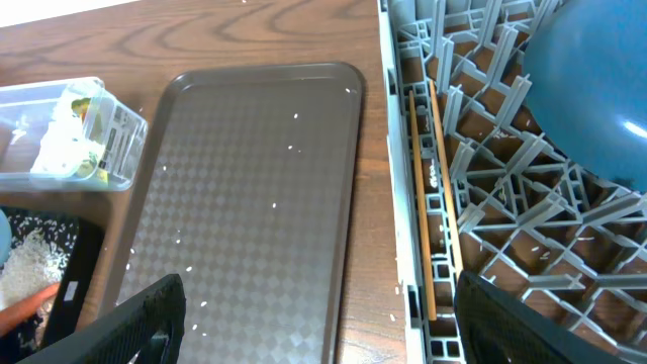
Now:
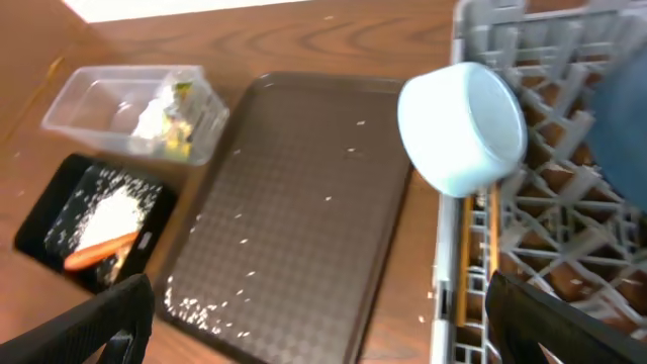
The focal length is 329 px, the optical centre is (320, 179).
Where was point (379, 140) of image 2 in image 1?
[318, 131]
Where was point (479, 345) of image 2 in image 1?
[454, 336]
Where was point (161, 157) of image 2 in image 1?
[75, 188]
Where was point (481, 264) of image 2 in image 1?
[444, 249]
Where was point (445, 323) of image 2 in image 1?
[418, 331]
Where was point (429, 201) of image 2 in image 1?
[381, 191]
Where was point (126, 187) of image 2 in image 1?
[38, 230]
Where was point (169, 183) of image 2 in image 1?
[89, 217]
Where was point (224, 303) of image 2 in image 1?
hidden
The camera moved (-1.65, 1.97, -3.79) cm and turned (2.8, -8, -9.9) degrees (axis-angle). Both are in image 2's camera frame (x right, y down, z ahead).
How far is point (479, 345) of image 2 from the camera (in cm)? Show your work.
Match in image 1: (454, 336)
Lens distortion: small
Corrected for the turn = (454, 336) rotated by (-2.8, 8, 9.9) degrees = (481, 394)
Disparity in y = 394 - 345 = 49 px
Pixels from centre = 394 - 179 = 215 px
Depth = (focal length × move down - pixels from centre × move ahead) / disparity = (329 × 1.97 - 215 × (-3.79)) / 49 = (648.13 - (-814.85)) / 49 = 1462.98 / 49 = 29.9 cm
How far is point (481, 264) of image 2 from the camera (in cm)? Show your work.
Match in image 1: (444, 249)
Lens distortion: small
Corrected for the turn = (444, 249) rotated by (-2.8, 8, 9.9) degrees = (485, 297)
Disparity in y = 297 - 264 = 33 px
Pixels from centre = 297 - 179 = 118 px
Depth = (focal length × move down - pixels from centre × move ahead) / disparity = (329 × 1.97 - 118 × (-3.79)) / 33 = (648.13 - (-447.22)) / 33 = 1095.35 / 33 = 33.2 cm
